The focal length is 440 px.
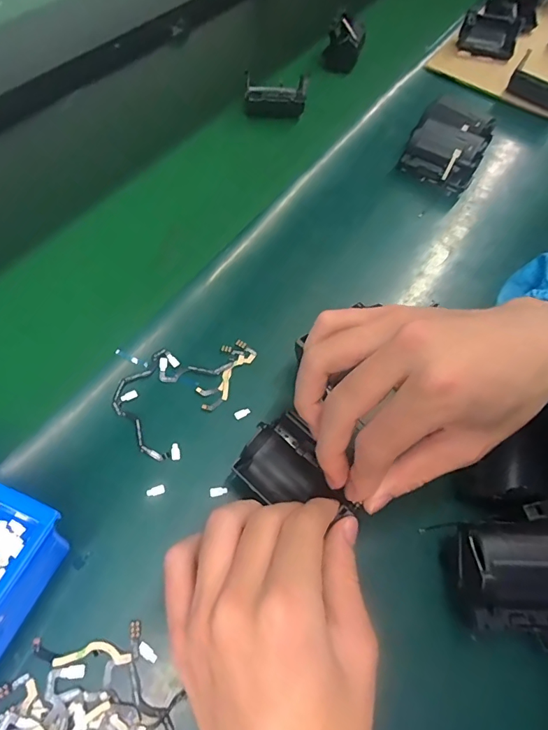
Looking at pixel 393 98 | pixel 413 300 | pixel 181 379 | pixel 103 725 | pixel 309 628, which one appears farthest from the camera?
pixel 393 98

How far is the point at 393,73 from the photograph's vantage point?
0.96 meters

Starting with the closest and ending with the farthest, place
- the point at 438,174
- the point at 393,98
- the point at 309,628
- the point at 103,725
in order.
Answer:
1. the point at 309,628
2. the point at 103,725
3. the point at 438,174
4. the point at 393,98

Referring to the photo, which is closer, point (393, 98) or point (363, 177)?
point (363, 177)

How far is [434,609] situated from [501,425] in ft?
0.39

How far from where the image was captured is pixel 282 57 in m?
1.13

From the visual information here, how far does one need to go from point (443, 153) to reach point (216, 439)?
1.160ft

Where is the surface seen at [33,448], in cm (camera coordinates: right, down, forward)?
(-14.9, 5.2, 26.2)

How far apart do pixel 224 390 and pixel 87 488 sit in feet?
0.35

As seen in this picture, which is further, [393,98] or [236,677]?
[393,98]

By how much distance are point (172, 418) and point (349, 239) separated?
0.23 m

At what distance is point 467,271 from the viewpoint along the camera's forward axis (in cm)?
39.5

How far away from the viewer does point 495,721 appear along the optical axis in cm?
23.5

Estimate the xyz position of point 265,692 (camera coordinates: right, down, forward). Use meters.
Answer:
(-0.004, 0.121, 0.162)

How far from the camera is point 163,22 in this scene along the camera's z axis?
0.56 metres

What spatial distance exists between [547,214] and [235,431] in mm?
378

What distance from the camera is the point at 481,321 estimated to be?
8.81 inches

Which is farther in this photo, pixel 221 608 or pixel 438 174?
pixel 438 174

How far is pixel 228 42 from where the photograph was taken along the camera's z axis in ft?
3.57

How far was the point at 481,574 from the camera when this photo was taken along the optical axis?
0.23 metres

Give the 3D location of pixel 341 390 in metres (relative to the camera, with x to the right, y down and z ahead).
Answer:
(0.032, 0.013, 0.216)

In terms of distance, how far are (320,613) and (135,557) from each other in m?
0.12

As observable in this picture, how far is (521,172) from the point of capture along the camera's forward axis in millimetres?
485
